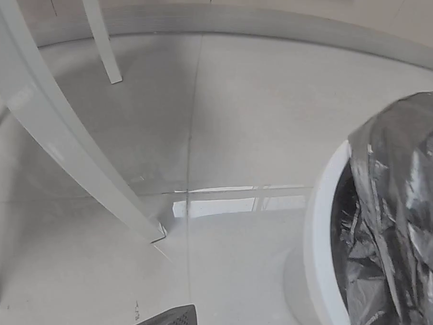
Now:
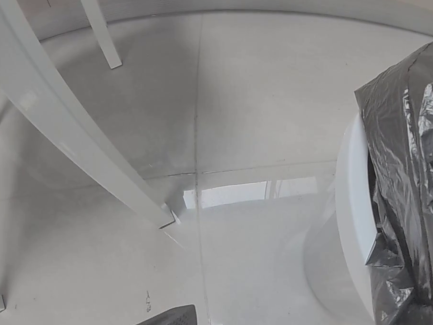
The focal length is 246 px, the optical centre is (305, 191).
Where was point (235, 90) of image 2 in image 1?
[229, 114]
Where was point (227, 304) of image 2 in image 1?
[210, 316]
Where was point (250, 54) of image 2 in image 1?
[244, 79]
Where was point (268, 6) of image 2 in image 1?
[265, 32]
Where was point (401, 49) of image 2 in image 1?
[389, 80]
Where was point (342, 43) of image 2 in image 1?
[332, 72]
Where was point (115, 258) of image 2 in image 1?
[107, 267]
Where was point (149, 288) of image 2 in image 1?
[138, 298]
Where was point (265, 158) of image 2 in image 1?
[252, 181]
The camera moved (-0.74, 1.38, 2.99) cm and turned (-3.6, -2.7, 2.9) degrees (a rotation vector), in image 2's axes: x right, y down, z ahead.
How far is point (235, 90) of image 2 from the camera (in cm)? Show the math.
In image 1: (229, 114)
Lens distortion: too large to triangulate
Estimated depth: about 43.2 cm
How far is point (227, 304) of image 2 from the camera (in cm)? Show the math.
In image 1: (210, 316)
Lens distortion: too large to triangulate
Estimated depth: about 29.4 cm
